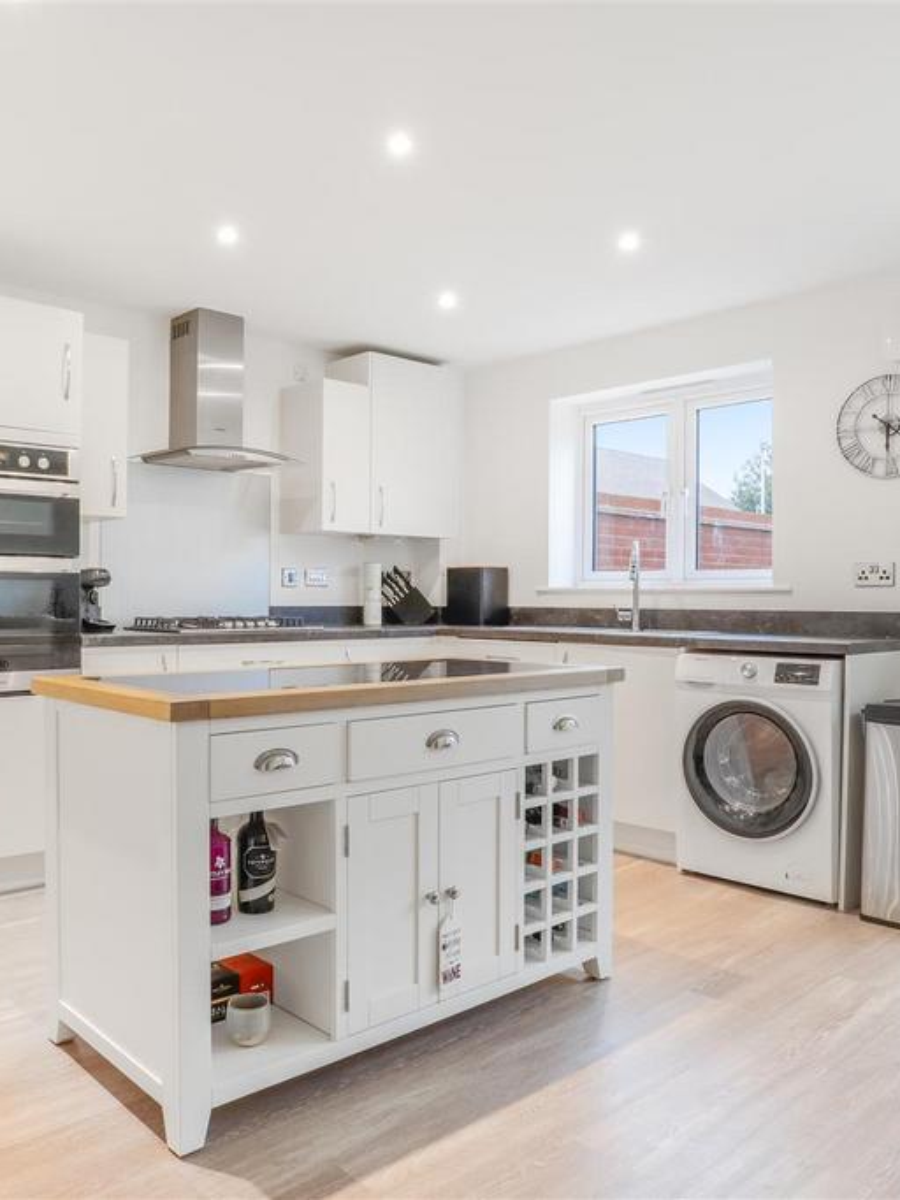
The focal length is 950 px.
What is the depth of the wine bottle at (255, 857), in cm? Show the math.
Endpoints: (257, 811), (256, 914)
Real span ≈ 22.0 cm
Span in the image = sqrt((257 - 256)^2 + (914 - 811)^2) = 103 px
Distance from the camera = focal length * real span / span in the image = 950 * 22.0 / 103 = 202.9 cm
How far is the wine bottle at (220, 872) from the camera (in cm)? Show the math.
Endpoints: (218, 819), (217, 925)
Real span ≈ 21.2 cm
Span in the image = sqrt((218 - 217)^2 + (925 - 819)^2) = 106 px
Distance from the camera = focal length * real span / span in the image = 950 * 21.2 / 106 = 190.0 cm
